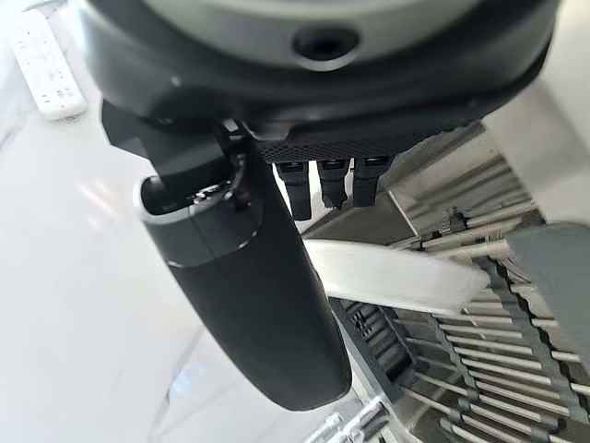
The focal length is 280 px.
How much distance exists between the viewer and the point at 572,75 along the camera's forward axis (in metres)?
0.086

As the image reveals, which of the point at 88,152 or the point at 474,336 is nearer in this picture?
the point at 474,336

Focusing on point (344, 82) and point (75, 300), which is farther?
point (75, 300)

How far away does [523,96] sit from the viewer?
0.324 feet

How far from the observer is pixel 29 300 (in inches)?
16.11

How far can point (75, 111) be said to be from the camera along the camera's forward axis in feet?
1.545

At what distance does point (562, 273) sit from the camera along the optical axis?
0.116 meters

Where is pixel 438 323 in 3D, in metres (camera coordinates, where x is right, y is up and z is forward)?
(0.163, -0.105, 0.317)

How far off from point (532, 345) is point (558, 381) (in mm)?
30

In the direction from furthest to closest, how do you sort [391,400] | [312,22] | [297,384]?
[391,400], [297,384], [312,22]

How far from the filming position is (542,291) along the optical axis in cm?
12.8

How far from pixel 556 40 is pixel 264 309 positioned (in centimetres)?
12.0

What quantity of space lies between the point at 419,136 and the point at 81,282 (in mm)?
524

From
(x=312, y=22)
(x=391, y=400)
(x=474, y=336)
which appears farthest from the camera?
(x=391, y=400)

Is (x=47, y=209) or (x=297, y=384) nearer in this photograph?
(x=297, y=384)

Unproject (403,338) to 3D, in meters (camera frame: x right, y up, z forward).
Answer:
(0.148, -0.147, 0.382)

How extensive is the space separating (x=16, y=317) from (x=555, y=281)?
60.2 cm

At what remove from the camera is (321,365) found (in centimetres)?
7.6

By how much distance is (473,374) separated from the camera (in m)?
0.304

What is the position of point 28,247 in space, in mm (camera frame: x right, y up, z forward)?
(-409, -25, 421)

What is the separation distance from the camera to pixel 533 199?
0.377ft

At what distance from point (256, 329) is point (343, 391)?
1.55 inches

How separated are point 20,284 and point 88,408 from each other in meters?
0.209
